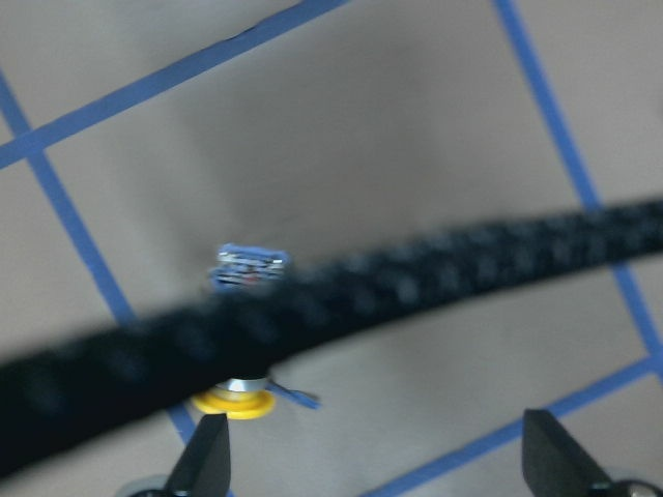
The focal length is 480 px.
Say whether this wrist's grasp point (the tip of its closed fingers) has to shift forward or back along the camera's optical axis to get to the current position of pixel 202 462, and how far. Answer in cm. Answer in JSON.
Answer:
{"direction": "back", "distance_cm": 4.2}

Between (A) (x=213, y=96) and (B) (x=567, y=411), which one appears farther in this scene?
(B) (x=567, y=411)

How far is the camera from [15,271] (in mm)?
233

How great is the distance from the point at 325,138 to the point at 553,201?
12.1cm

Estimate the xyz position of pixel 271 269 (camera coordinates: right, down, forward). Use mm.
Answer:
(-28, 9, 214)

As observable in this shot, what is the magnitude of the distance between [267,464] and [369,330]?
0.088 metres

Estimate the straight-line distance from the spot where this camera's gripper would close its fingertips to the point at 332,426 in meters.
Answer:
0.097

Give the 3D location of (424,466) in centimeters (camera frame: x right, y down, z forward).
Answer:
(4.8, 11.5, 25.5)

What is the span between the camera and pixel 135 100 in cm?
22.9

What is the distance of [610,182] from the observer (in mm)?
247

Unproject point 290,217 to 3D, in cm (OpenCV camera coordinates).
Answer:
(-2.2, -1.6, 23.9)

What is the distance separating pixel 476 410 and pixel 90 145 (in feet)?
0.775

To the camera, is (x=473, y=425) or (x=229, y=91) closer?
(x=229, y=91)

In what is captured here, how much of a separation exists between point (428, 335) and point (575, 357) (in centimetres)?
8.1

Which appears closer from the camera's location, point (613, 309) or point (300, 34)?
point (300, 34)

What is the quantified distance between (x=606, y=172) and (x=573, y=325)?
81mm

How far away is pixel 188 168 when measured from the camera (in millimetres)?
234

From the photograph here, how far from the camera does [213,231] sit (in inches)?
9.36

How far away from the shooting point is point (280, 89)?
233 mm

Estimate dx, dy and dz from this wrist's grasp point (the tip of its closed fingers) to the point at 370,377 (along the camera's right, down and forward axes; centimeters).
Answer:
(0.6, 0.9, 8.9)

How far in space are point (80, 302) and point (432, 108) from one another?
0.199m

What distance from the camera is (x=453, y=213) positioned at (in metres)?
0.244

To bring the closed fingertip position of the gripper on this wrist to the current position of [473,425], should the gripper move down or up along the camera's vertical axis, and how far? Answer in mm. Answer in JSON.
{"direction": "down", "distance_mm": 35}

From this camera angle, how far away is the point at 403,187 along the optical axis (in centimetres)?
24.1

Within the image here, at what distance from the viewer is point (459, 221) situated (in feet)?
0.802
